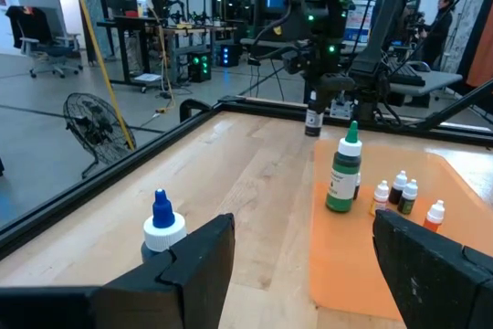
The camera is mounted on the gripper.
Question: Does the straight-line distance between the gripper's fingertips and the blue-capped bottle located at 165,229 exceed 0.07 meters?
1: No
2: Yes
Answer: 2

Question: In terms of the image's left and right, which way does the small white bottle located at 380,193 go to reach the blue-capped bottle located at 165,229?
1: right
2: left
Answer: 2

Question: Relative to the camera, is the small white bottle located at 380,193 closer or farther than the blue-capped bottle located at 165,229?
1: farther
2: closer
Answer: 1

